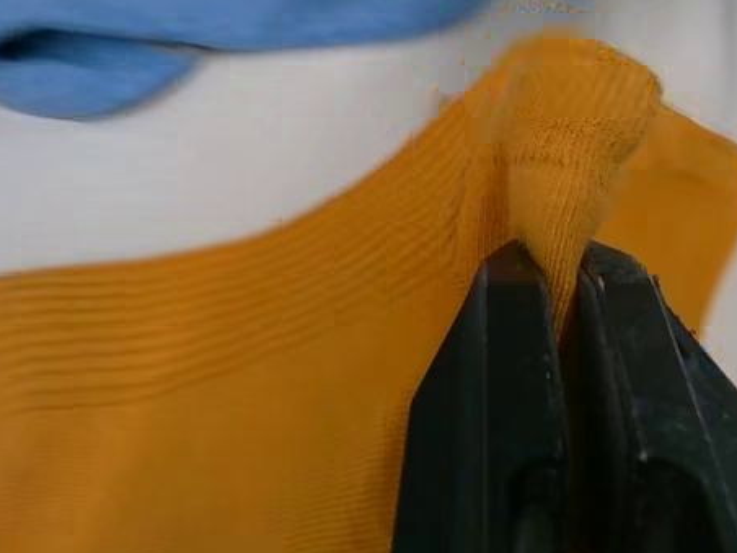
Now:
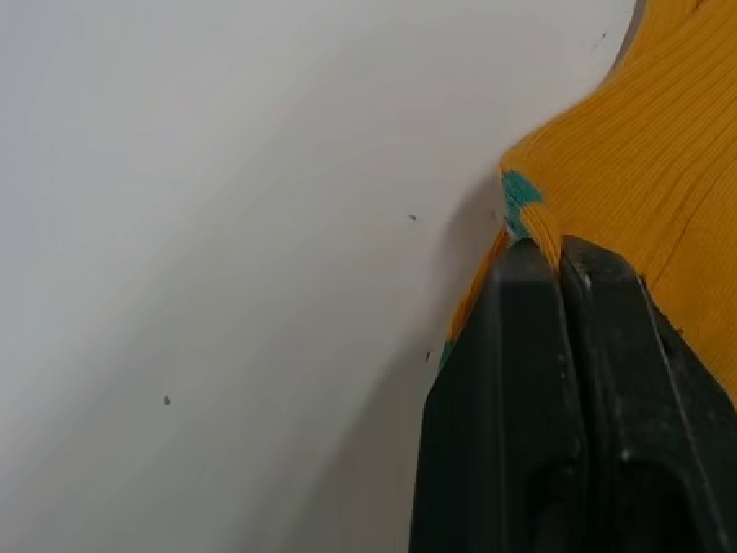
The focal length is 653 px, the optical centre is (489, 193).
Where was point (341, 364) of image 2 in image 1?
out of view
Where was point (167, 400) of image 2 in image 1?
out of view
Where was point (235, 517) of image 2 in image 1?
out of view
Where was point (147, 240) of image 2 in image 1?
out of view
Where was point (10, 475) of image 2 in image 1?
out of view
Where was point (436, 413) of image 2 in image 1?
on the gripper
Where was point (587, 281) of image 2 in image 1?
on the gripper
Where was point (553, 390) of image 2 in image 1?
on the gripper
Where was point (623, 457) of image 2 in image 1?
on the gripper
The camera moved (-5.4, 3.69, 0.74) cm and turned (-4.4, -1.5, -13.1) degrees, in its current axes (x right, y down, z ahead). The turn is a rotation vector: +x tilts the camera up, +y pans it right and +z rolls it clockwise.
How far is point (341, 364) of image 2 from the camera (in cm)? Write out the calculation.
In image 1: out of view, so can't triangulate
Depth ≈ 11.5 cm
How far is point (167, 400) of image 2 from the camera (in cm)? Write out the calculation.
In image 1: out of view, so can't triangulate
Depth ≈ 10.7 cm
